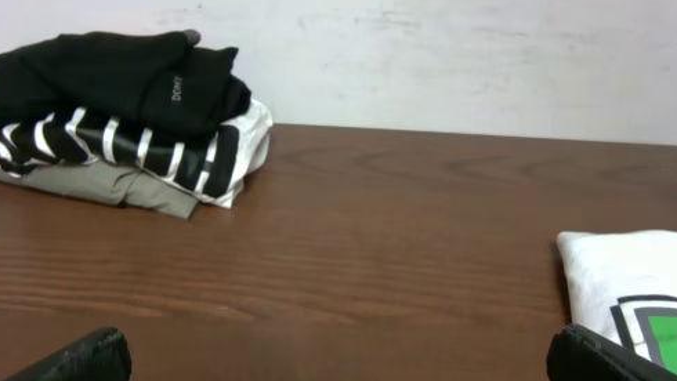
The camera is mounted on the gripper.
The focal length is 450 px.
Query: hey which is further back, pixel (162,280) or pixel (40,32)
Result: Pixel (40,32).
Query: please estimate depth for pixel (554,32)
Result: 565 millimeters.
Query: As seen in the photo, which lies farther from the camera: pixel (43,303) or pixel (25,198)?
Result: Pixel (25,198).
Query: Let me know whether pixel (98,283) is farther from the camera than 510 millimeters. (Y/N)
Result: N.
